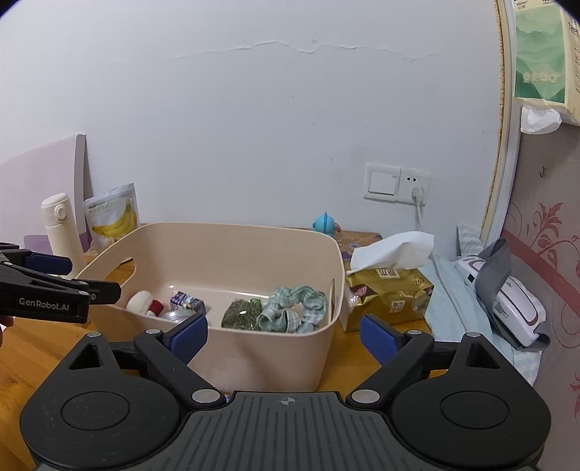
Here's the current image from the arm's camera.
Query: How far does the camera sit from pixel (x=465, y=241)?
Result: 641 mm
Query: So how far away from us is pixel (x=67, y=290) in this picture?
Result: 126 mm
Query: which of pixel (x=429, y=95) and pixel (x=485, y=281) does the camera see from farther away
Result: pixel (x=429, y=95)
